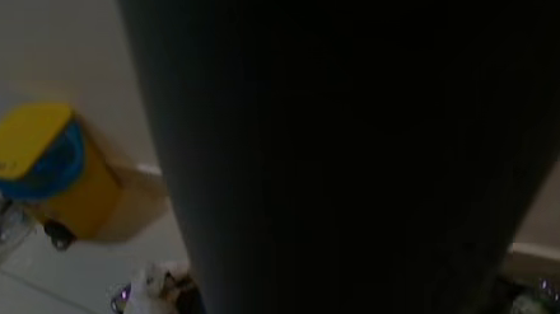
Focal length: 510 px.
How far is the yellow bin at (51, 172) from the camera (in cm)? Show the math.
Real size ~ 16.1 cm
Opposite edges: (24, 202), (86, 135)
Size in pixels = sqrt((86 - 24)**2 + (202 - 135)**2) = 91 px
Distance from the camera = focal length * real size / size in pixels = 510 * 16.1 / 91 = 90.2 cm
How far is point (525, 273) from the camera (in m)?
0.643
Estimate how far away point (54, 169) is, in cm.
86.9
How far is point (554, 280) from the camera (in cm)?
62.1
